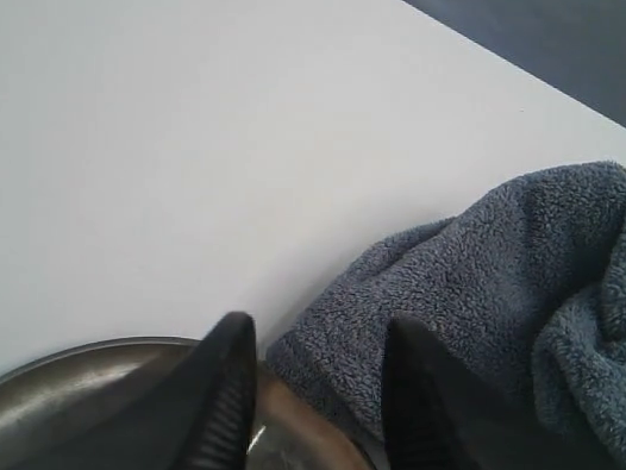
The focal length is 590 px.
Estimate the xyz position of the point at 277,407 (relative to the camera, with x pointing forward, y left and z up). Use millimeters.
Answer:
(305, 18, -89)

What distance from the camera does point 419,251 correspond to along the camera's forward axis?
0.293m

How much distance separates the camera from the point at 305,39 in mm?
468

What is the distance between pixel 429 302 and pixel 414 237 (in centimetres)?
4.5

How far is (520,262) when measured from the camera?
0.282 meters

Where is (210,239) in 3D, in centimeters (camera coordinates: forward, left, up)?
(36.4, 6.4, -0.3)

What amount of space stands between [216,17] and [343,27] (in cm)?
10.4

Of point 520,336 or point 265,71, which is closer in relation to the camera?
point 520,336

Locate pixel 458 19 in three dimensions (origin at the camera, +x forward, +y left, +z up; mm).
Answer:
(1097, -273, 404)

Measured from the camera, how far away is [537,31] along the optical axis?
3.352ft

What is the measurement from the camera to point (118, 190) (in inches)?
14.78

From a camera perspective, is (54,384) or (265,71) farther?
(265,71)

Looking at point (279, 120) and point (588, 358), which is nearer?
point (588, 358)

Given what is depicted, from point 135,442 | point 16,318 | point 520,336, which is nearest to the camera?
point 135,442

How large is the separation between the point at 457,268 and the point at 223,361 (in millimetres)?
200

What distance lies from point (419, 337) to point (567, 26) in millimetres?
1034

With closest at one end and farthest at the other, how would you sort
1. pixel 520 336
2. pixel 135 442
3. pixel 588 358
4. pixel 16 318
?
1. pixel 135 442
2. pixel 588 358
3. pixel 520 336
4. pixel 16 318

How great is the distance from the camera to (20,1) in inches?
17.81

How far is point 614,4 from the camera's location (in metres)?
0.913

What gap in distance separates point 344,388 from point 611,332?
0.117m

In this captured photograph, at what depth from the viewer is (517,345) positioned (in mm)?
265

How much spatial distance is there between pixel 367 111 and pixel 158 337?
22.6 cm

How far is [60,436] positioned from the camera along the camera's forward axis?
289mm
